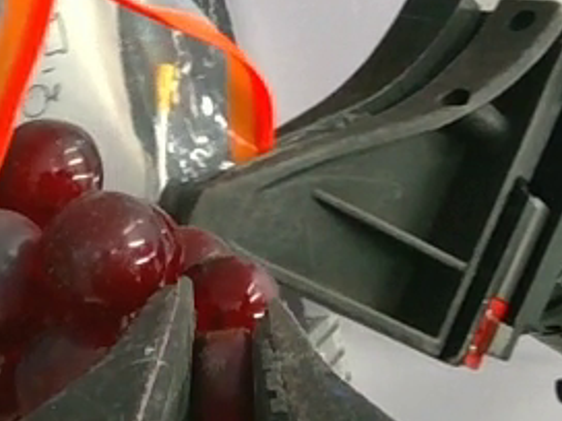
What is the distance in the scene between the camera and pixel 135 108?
19.7 centimetres

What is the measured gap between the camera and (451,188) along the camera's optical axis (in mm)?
243

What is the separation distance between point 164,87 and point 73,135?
0.095 feet

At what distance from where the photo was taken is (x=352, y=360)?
95.2 cm

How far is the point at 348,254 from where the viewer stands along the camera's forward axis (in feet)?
0.738

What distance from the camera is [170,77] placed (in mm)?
199

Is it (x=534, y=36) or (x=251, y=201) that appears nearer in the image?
(x=251, y=201)

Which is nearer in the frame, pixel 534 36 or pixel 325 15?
pixel 534 36

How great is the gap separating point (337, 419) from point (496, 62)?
16.5 cm

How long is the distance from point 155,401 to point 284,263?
0.119 m

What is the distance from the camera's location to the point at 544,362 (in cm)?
86.8

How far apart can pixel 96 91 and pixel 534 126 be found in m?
0.116

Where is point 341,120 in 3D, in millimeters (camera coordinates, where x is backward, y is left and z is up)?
(-233, -16, 23)

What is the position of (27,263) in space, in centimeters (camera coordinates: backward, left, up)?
(-15.6, 4.5, -0.9)

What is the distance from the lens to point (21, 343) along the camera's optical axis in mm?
158

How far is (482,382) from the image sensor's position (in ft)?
2.948

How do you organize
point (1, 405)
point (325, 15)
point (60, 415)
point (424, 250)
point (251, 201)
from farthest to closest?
point (325, 15) > point (424, 250) > point (251, 201) > point (1, 405) > point (60, 415)

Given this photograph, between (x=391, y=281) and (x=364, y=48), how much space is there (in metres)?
0.645

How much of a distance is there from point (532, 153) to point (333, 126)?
5.5 centimetres

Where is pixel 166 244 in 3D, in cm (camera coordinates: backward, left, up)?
(-15.8, 2.0, -0.6)

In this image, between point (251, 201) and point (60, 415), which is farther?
point (251, 201)

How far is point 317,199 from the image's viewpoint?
215 millimetres

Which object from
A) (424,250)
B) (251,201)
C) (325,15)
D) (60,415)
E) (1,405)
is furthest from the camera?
(325,15)
